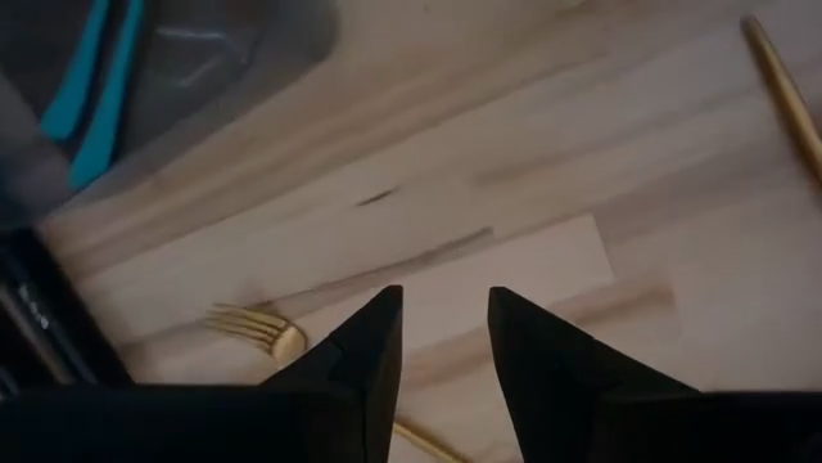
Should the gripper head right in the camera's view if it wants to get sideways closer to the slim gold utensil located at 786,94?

yes

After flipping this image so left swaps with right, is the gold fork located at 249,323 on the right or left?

right

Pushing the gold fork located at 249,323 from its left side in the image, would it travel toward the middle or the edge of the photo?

the middle

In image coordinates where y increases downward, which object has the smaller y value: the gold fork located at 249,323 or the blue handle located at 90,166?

the blue handle

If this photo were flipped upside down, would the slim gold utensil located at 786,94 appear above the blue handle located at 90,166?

no

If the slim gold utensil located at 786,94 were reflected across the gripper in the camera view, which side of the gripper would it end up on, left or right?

left

